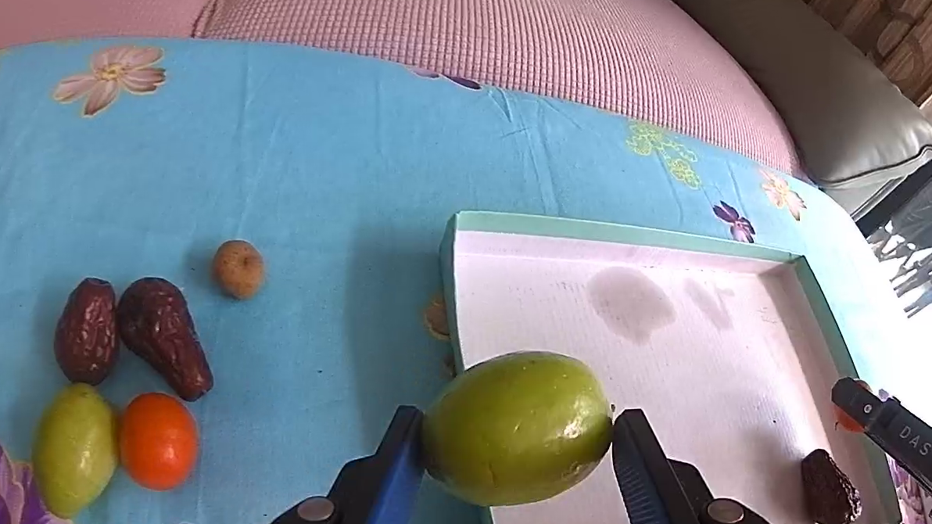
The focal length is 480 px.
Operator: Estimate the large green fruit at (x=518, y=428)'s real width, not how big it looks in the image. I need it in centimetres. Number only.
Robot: 4
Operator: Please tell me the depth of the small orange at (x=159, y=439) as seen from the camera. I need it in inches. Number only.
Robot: 5
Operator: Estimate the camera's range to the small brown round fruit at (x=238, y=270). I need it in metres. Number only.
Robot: 0.18
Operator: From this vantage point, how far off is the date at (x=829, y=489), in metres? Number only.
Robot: 0.22
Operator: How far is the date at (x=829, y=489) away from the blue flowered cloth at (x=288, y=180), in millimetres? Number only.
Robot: 355
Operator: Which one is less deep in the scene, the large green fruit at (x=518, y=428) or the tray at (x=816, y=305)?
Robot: large green fruit
